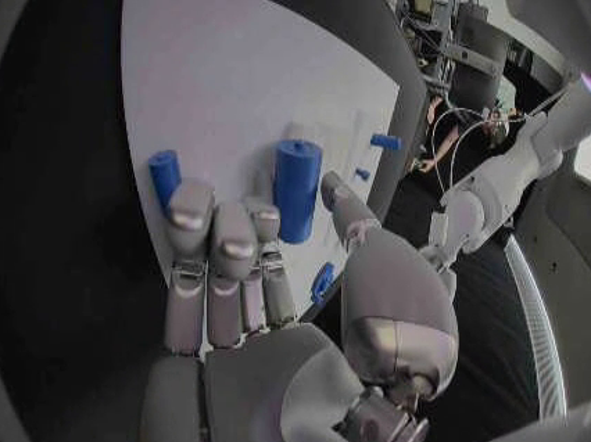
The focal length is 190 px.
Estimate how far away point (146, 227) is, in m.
0.09
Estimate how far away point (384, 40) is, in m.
0.20
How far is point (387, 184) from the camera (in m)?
0.51
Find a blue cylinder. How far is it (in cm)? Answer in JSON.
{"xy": [297, 162], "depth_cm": 12.7}
